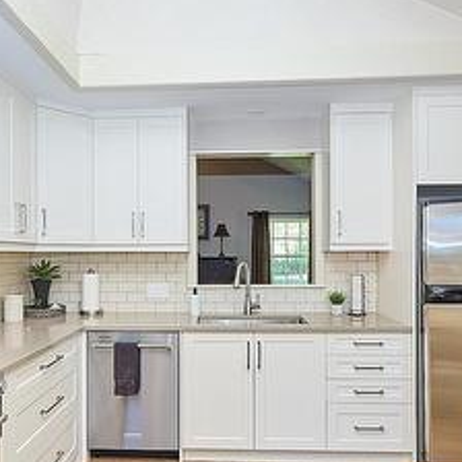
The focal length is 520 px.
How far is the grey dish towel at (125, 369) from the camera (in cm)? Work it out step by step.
Endpoints: (127, 341), (127, 397)
Actual span ≈ 35.4 cm
Span in the image = 397 - 341 = 56 px
Distance = focal length × actual span / span in the image = 520 × 35.4 / 56 = 328.7 cm
